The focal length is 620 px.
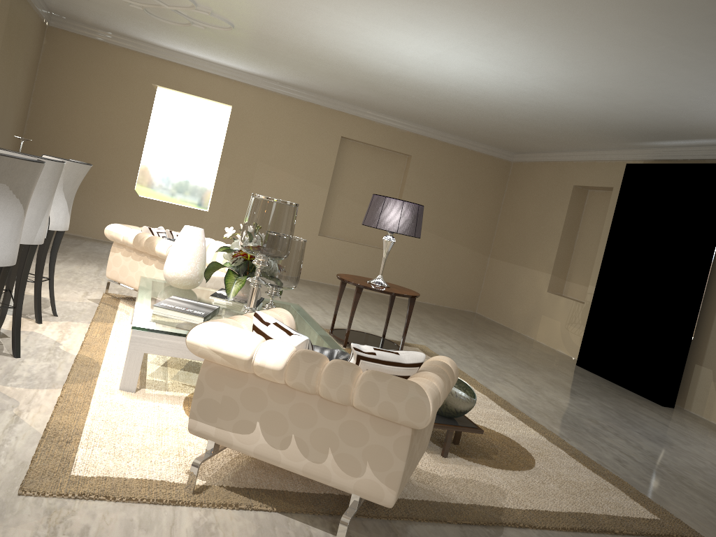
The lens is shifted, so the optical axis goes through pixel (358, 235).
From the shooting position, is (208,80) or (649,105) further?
(208,80)

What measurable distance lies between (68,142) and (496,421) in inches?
230

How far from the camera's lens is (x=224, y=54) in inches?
269

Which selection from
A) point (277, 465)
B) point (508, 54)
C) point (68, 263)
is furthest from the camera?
point (68, 263)

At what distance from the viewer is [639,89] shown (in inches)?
177

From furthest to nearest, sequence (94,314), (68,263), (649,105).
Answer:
(68,263), (649,105), (94,314)

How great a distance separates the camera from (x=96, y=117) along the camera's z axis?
283 inches

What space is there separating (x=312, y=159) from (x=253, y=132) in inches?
32.3

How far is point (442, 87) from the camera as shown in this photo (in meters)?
5.92

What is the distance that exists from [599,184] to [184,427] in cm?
589

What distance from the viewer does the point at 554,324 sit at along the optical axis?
729 cm

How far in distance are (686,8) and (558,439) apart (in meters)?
2.40

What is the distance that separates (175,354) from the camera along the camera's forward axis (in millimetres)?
2780

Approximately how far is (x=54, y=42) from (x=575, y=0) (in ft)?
19.5

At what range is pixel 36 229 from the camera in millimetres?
2866

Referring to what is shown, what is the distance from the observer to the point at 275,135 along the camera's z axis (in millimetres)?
7832

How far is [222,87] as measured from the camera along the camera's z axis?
7571mm

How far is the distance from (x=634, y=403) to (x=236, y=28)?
4720mm

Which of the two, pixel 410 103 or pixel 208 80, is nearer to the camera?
pixel 410 103

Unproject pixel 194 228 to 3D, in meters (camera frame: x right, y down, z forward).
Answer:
(-1.00, -0.04, 3.81)

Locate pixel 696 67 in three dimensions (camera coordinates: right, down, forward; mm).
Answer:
(2081, -1031, 3804)

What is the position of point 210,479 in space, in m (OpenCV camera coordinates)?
(-0.51, 0.84, 2.14)

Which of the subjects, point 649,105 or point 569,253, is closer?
point 649,105
